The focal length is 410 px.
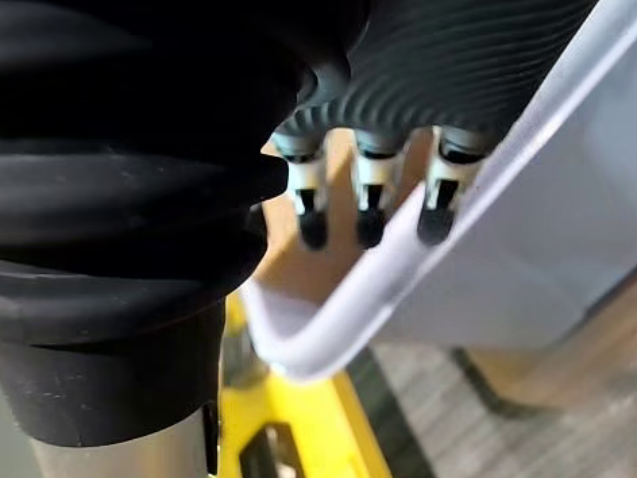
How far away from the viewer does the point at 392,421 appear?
72.4cm

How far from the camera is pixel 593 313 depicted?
514 millimetres

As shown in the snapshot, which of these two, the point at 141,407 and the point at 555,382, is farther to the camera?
the point at 555,382

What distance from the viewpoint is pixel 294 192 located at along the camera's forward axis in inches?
6.16

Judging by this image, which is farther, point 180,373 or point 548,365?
point 548,365

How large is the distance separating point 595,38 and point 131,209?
24.4cm

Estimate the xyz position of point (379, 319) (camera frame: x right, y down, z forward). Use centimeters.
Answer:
(4.3, 5.6, 28.0)

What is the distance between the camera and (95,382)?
0.206ft

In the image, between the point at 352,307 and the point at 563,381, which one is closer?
the point at 352,307

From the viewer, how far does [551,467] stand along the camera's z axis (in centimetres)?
52.5

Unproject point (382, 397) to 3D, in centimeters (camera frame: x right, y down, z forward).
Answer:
(12.4, 30.4, 75.6)

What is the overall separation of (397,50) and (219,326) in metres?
0.07

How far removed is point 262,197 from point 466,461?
69.2 cm

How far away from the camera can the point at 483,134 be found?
0.394 ft

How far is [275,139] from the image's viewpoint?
12.5cm

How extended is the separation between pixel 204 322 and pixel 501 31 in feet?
0.26

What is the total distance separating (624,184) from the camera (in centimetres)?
34.4

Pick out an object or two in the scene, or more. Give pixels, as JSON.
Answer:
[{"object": "white bin", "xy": [432, 286]}]
